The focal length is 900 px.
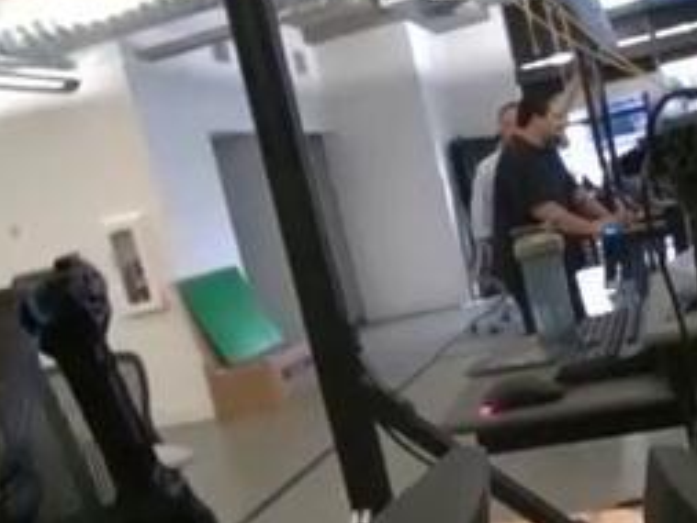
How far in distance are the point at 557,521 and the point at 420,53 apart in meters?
5.035

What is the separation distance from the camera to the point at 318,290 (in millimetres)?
854

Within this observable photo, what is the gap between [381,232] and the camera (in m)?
5.675

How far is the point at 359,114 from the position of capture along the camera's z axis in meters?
5.662

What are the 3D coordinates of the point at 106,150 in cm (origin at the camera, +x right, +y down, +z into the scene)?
(-126.4, -58.5, 509.7)

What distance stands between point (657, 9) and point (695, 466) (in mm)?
5659

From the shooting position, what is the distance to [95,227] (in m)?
5.119

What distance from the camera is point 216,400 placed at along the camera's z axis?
495.4cm

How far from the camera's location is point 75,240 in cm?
513.9

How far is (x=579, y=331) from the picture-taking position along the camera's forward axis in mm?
1536

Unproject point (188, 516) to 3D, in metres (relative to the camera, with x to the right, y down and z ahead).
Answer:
(-0.161, 0.265, 0.943)

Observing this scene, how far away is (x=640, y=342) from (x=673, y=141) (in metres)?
0.671

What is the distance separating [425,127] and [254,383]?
1.904 metres

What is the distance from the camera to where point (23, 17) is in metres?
4.620

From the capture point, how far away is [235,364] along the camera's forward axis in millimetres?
4915

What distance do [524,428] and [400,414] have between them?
0.410 m

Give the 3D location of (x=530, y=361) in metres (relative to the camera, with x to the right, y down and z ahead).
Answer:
(0.296, 0.163, 1.405)
